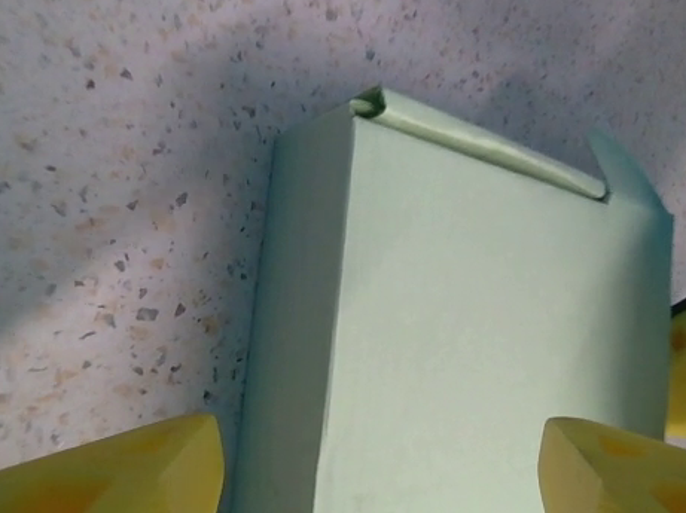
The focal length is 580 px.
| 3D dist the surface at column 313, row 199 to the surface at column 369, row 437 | 55 mm |
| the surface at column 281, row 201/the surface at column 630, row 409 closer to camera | The surface at column 281, row 201 |
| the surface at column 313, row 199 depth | 136 mm |
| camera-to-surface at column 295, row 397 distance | 130 mm |
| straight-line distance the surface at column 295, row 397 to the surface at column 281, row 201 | 50 mm |
